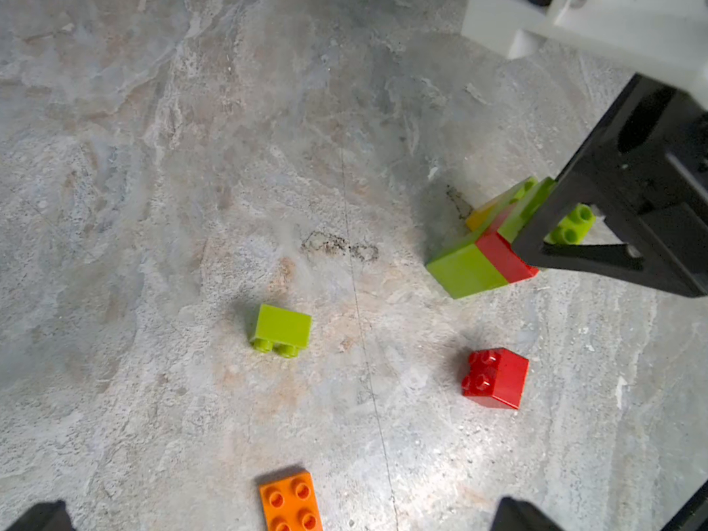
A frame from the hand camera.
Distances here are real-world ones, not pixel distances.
Operator: Please give distance of point x=139, y=66 from point x=561, y=24. Tell me briefly.
Robot: About 25.4 centimeters apart.
Operator: Checking: how far is point x=198, y=311 from point x=11, y=236? Tell me briefly.
Robot: Best guess: 12.2 centimeters.
Operator: What distance separates point x=295, y=261 from point x=324, y=133? Tell me briefly.
Robot: My estimate is 9.5 centimeters.
Operator: From where this photo was taken, how far away is point x=139, y=66? Tell me briefly.
Robot: The depth is 29.0 centimeters.
Operator: Let me know the depth of point x=324, y=133. Tell me briefly.
Robot: About 32.7 centimeters.
Operator: Point x=198, y=311 or point x=655, y=343, which one's closer? Tell me briefly.
Robot: Point x=198, y=311 is closer to the camera.
Operator: What distance separates point x=11, y=236 from the camera? Tell me briefly.
Robot: It's roughly 23.9 centimeters from the lens.
Operator: How far off is point x=295, y=261 from whoever took this picture? Tell me briefly.
Robot: Around 29.8 centimeters.
